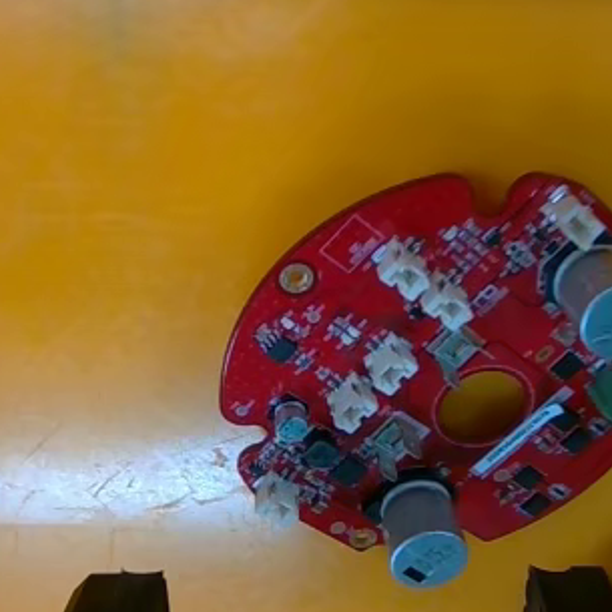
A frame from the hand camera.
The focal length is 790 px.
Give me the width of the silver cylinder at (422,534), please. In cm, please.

1.4 cm

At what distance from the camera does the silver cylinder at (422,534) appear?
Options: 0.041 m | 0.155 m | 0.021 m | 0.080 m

0.155 m

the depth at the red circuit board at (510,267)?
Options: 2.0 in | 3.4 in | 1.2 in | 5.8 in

5.8 in

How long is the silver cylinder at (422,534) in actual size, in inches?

0.8 in

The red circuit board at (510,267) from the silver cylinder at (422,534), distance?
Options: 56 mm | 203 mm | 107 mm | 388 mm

56 mm

